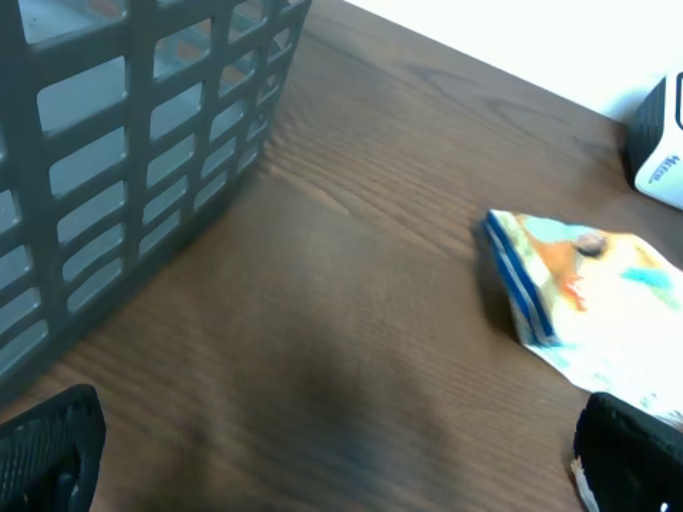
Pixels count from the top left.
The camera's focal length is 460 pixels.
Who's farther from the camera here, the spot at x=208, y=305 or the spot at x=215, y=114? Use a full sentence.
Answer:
Of the pair the spot at x=208, y=305 and the spot at x=215, y=114, the one farther out is the spot at x=208, y=305.
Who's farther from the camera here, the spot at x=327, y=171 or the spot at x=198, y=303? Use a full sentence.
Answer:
Of the pair the spot at x=327, y=171 and the spot at x=198, y=303, the one farther out is the spot at x=327, y=171.
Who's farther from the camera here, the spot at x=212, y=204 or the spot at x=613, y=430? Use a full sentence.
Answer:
Of the pair the spot at x=212, y=204 and the spot at x=613, y=430, the one farther out is the spot at x=212, y=204.
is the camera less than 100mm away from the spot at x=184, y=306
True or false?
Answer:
false
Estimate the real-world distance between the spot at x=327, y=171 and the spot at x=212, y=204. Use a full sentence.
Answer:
From the spot at x=327, y=171 to the spot at x=212, y=204 it is 108mm.
